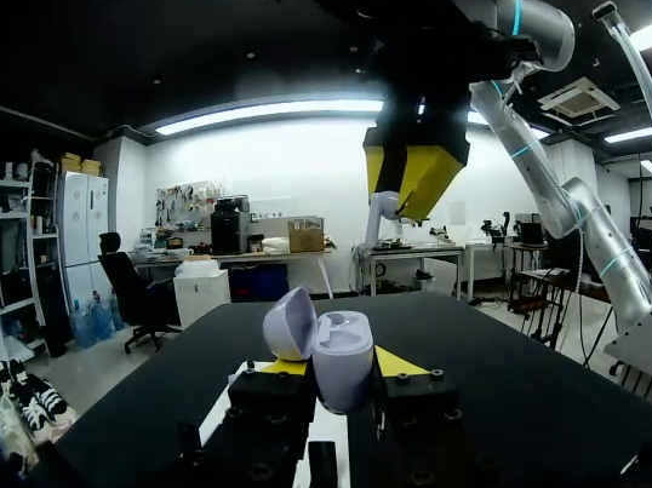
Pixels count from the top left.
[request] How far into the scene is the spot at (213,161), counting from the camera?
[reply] 3149 millimeters.
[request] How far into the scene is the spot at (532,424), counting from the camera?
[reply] 148 millimeters.
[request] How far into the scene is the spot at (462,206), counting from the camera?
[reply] 2704 millimeters.
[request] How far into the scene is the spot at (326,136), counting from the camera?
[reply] 3110 millimeters.
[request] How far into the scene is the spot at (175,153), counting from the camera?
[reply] 3164 millimeters.
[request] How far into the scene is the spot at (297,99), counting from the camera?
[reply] 2601 millimeters.
